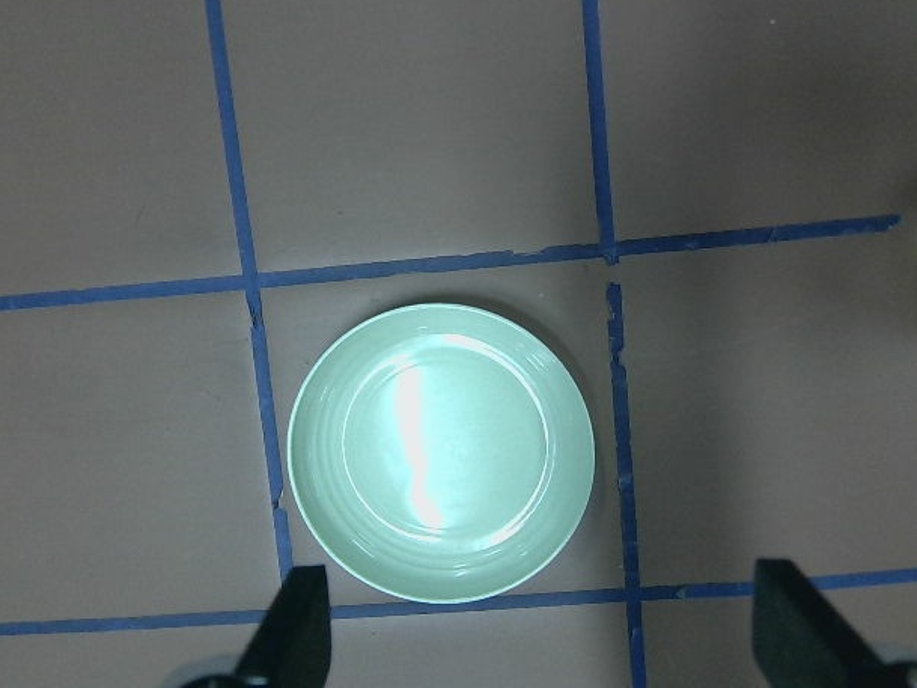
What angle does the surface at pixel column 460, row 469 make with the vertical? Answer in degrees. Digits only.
89
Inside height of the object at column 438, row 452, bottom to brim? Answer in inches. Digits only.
0.5
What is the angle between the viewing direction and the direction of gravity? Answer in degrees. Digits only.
10
